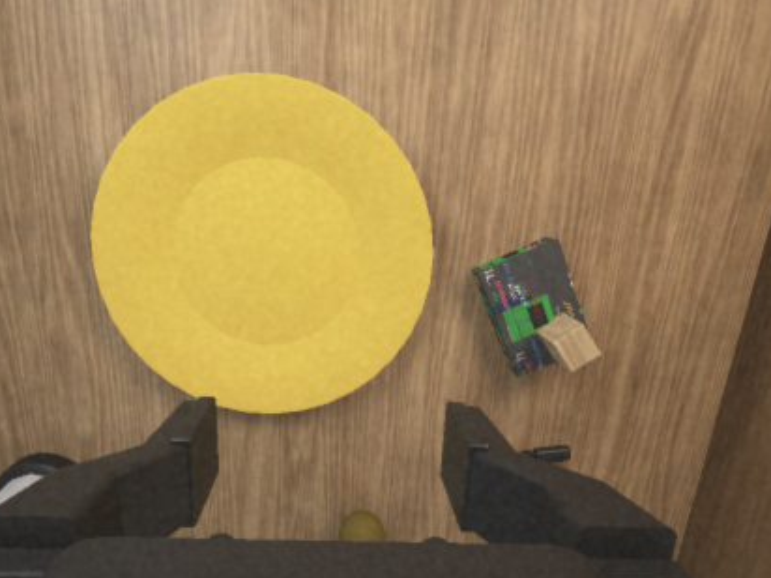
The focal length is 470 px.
According to the camera on the gripper, do we move up or down to point at the USB stick near 549,453?
Answer:
As shown by the wrist cam, the gripper reaches the USB stick near 549,453 in aim by moving down.
How far do the fingertips need to slide left or right to match up with the ball near 362,528, in centimeters?
Answer:
The off-center distance of the ball near 362,528 from the gripper centerline is 2.5 centimeters right.
my fingertips and the block near 569,343: how far apart, in centimeters?
Answer:
From the end effector fingertips to the block near 569,343 it is 28.5 centimeters.
How far is the USB stick near 549,453 from where the picture was taken, in centimeters?
Answer:
The camera sees the USB stick near 549,453 at a depth of 43.4 centimeters.
depth from camera for the plate near 262,242
In centimeters, please.
Answer:
From the viewpoint of this photo, the plate near 262,242 is 38.8 centimeters away.
